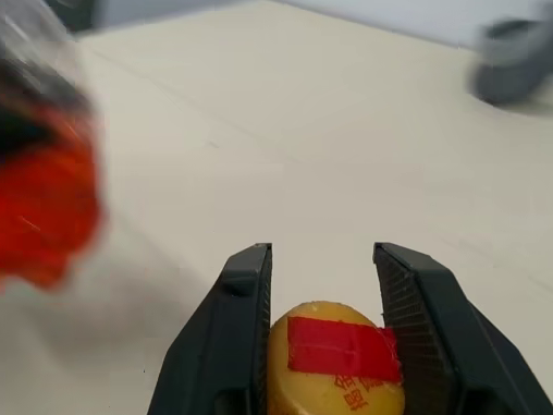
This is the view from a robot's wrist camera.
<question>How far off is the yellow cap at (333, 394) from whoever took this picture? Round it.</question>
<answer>0.07 m</answer>
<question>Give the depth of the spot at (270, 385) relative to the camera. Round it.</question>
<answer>0.07 m</answer>
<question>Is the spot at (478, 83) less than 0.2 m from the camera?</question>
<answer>no</answer>
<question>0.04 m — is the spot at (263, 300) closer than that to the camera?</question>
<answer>no</answer>
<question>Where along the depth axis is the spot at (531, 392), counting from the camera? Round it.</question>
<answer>0.06 m</answer>
